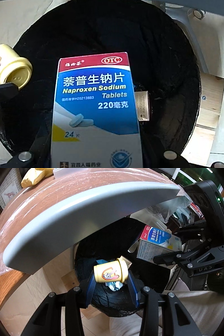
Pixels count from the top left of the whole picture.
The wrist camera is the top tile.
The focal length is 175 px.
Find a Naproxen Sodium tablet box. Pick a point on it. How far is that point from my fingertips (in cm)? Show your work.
Where the fingertips would meet: pixel (100, 130), depth ≈ 12.9 cm
Naproxen Sodium tablet box: pixel (96, 114), depth ≈ 7.7 cm
Forward = object depth − fingertip depth = 7.7 − 12.9 = -5.2 cm
Right of the fingertips ≈ -0.2 cm
Down from the fingertips ≈ -2.2 cm
Distance = √(forward² + right² + down²) = √((-5.2)² + (-0.2)² + (-2.2)²) = 5.6 cm
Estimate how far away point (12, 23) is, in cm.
104.2
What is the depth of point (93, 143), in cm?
7.2
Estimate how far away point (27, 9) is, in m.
1.03
